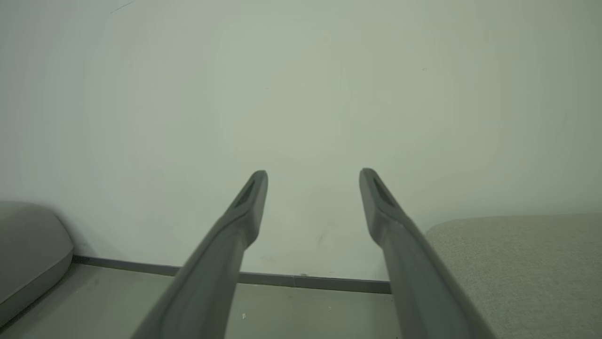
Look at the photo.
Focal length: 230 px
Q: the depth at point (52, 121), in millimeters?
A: 685
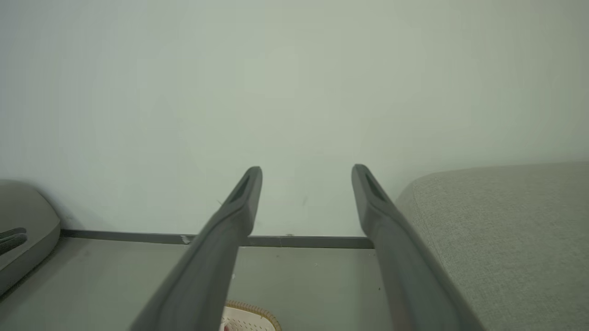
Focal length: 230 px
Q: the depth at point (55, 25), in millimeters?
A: 503
